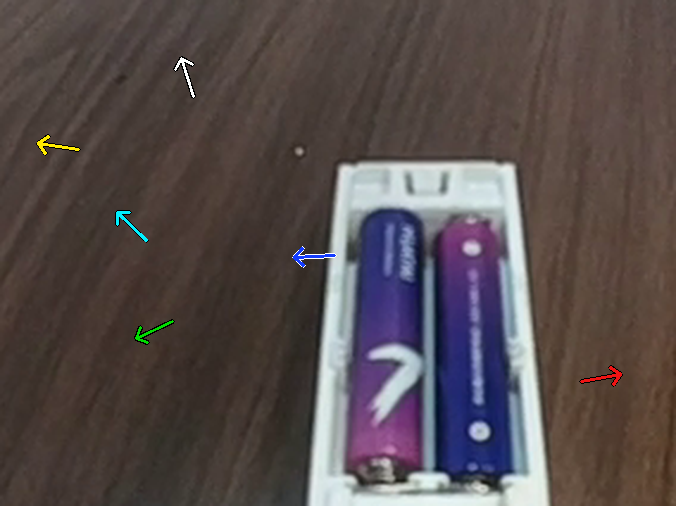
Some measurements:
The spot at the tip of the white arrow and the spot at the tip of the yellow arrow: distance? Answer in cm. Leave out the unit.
4.3
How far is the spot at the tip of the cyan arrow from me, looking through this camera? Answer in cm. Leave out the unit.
16.2
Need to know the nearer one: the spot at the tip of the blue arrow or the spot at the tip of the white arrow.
spot at the tip of the blue arrow
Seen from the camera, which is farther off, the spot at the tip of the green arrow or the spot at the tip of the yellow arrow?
spot at the tip of the yellow arrow
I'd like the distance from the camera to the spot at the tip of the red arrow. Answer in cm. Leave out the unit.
12.6
